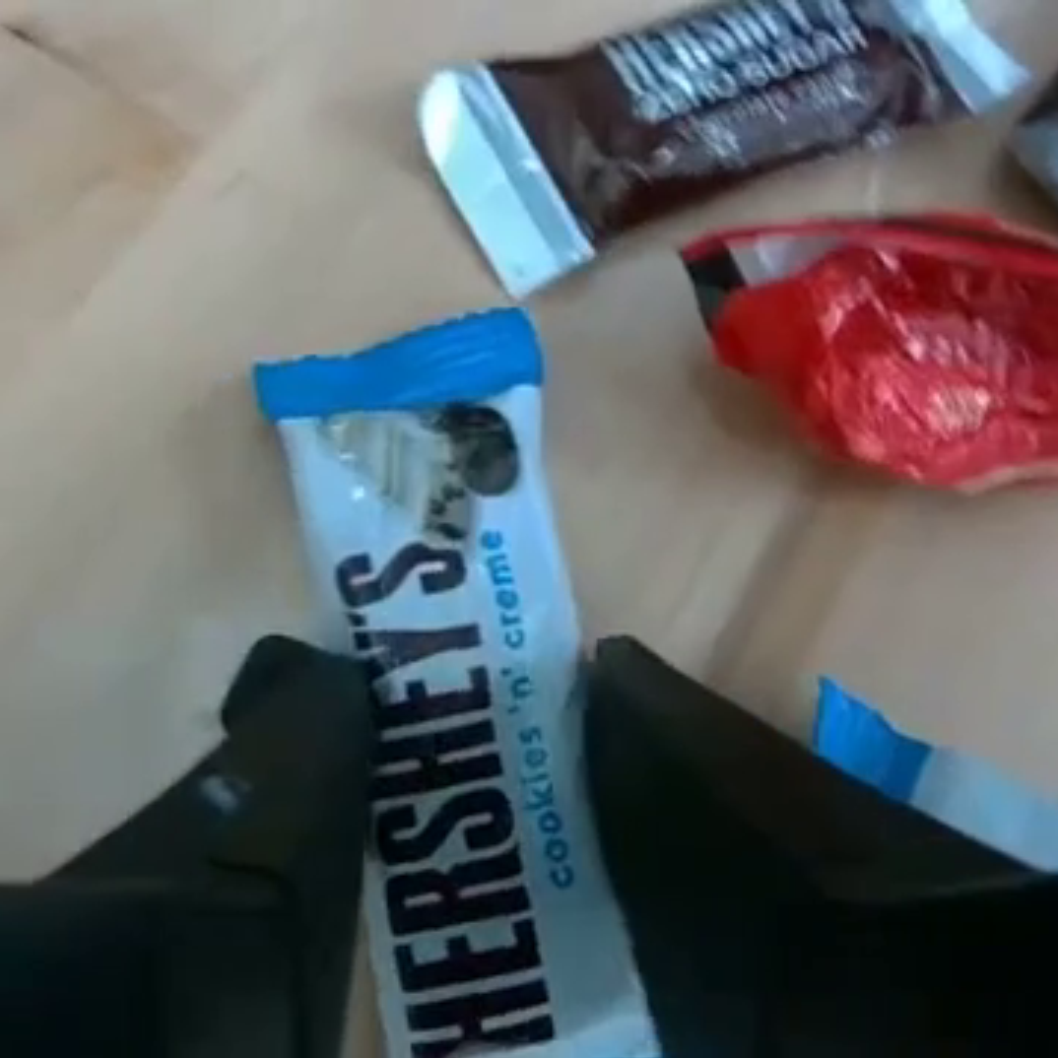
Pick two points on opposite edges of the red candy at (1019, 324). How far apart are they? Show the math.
Actual size ≈ 2.4 cm
Endpoints: (1019, 237), (1019, 480)
Size in pixels = 480 - 237 = 243 px
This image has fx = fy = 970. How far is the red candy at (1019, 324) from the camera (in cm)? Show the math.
Depth = focal length * actual size / size in pixels = 970 * 2.4 / 243 = 9.6 cm
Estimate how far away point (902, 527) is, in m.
0.102
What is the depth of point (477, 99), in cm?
11.3
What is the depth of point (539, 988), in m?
0.088
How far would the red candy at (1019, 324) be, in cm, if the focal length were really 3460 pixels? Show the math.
Depth = focal length * actual size / size in pixels = 3460 * 2.4 / 243 = 34.2 cm
